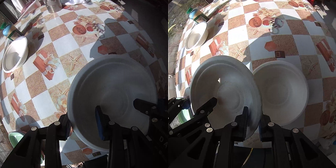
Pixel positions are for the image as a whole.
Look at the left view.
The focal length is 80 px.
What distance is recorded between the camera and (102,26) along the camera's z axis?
0.719ft

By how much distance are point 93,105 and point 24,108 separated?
0.230m

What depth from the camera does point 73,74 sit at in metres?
0.207

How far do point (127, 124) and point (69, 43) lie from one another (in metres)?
0.249

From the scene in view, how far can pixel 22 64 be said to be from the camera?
0.212 m

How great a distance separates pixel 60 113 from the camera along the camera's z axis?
0.651 feet

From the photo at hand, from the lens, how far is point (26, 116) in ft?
0.648

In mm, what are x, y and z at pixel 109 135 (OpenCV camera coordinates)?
(25, 49, 63)

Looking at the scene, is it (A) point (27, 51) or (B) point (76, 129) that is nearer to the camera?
(B) point (76, 129)

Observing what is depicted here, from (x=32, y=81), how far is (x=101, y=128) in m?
0.227

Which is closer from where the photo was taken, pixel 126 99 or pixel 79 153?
pixel 126 99

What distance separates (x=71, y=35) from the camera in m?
0.218

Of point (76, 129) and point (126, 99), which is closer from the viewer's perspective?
point (76, 129)

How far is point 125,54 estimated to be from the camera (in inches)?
8.19

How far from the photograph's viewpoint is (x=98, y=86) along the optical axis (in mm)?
125

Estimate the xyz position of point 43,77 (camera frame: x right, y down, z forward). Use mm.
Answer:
(-114, -20, 207)

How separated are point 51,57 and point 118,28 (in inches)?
9.92
